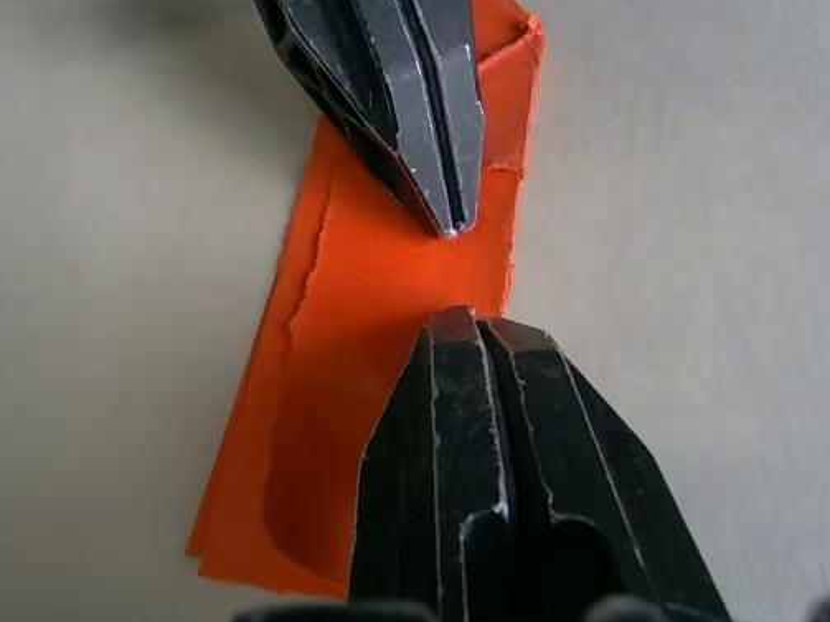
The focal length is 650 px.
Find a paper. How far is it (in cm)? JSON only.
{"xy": [386, 309], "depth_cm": 11.0}
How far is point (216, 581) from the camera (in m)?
0.091
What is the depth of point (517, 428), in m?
0.068
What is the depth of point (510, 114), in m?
0.127
